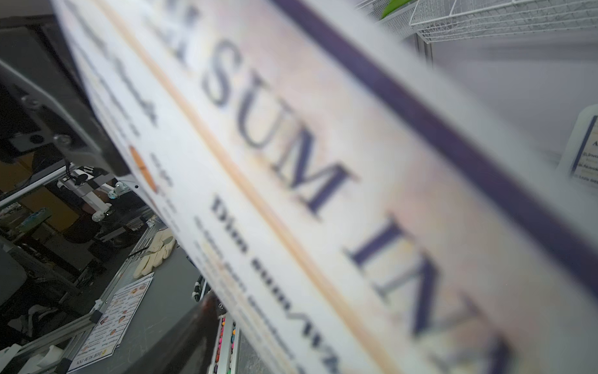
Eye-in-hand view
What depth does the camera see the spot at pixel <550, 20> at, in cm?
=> 27.0 cm
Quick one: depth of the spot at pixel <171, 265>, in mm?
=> 733 mm
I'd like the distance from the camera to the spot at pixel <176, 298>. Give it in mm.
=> 601 mm
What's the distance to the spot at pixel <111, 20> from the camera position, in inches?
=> 2.0 in
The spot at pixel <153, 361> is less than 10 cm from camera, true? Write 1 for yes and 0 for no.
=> 1
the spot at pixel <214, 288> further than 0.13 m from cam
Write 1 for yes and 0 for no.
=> 0
